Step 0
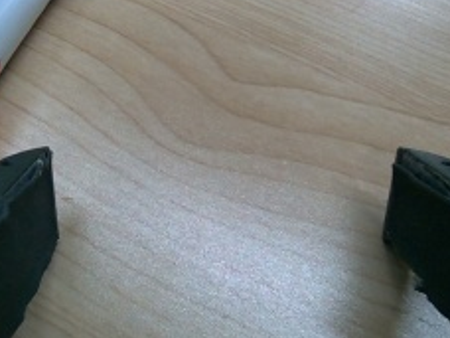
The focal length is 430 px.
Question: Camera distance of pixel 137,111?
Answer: 4.7 in

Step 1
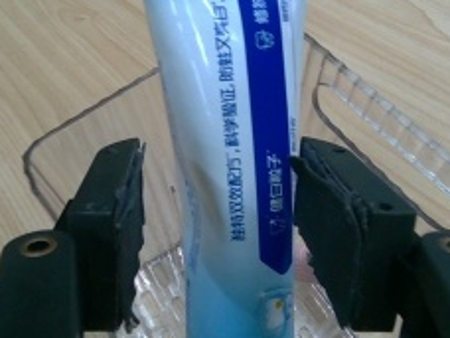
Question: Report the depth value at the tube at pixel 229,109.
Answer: 3.4 in

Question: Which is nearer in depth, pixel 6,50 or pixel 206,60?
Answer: pixel 206,60

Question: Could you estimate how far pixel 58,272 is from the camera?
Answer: 2.4 in

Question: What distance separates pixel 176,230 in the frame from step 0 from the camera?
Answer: 4.2 in

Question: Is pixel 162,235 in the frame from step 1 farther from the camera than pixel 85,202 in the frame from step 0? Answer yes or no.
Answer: yes

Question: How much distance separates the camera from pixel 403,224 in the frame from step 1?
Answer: 3.0 in

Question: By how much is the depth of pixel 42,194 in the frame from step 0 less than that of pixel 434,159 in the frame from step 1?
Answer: 1.1 in

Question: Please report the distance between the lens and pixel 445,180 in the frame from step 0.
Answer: 3.0 in

